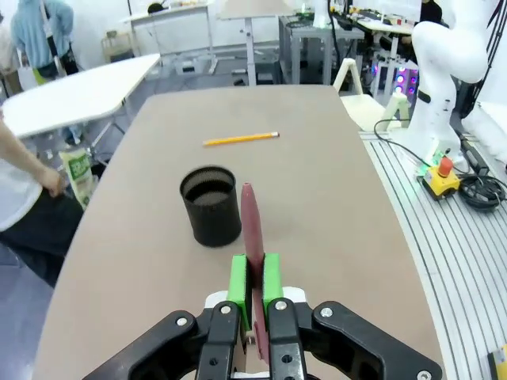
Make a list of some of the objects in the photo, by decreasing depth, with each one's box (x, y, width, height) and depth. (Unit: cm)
white table: [120, 2, 97, 72], 293.4 cm
white table: [357, 19, 57, 85], 189.8 cm
green snack bag: [59, 148, 37, 61], 165.2 cm
cream folding chair: [334, 59, 76, 72], 113.7 cm
white table: [2, 54, 158, 94], 98.2 cm
yellow pencil: [204, 132, 76, 14], 64.8 cm
white table: [360, 132, 147, 248], 55.2 cm
black mesh pen holder: [180, 166, 62, 81], 46.1 cm

